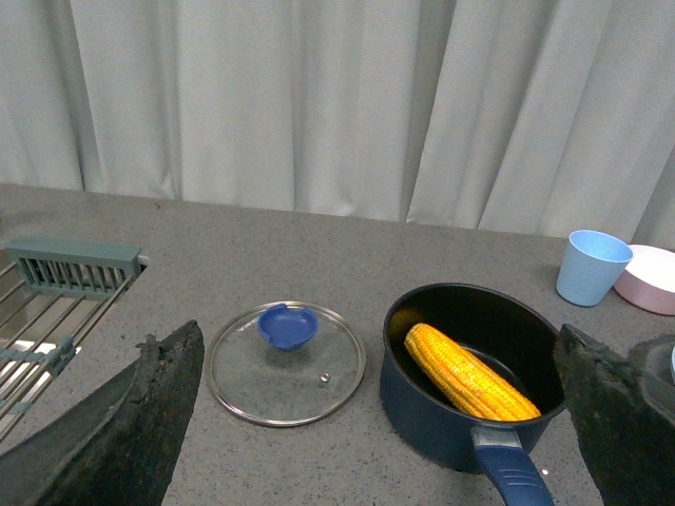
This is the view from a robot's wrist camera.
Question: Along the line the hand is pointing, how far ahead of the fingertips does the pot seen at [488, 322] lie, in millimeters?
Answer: 276 millimeters

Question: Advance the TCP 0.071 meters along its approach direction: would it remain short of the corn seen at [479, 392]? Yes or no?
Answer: yes

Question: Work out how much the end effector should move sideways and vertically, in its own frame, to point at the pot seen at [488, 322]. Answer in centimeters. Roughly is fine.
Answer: right by 15 centimeters / down by 21 centimeters

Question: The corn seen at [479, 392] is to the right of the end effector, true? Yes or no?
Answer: yes

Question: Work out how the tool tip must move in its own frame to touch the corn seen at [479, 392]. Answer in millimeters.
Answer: right by 112 millimeters / down by 211 millimeters / forward by 174 millimeters

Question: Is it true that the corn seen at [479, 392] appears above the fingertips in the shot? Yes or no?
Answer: no

